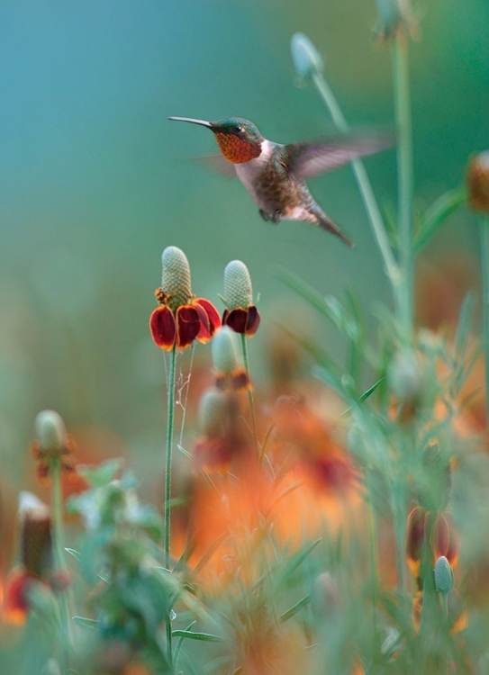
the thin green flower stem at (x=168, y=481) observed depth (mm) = 486
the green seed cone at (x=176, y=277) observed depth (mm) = 527
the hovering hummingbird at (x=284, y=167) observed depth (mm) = 689
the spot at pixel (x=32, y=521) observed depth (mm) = 510
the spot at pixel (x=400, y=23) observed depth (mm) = 734
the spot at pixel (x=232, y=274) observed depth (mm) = 533
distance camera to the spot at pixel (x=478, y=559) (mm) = 488
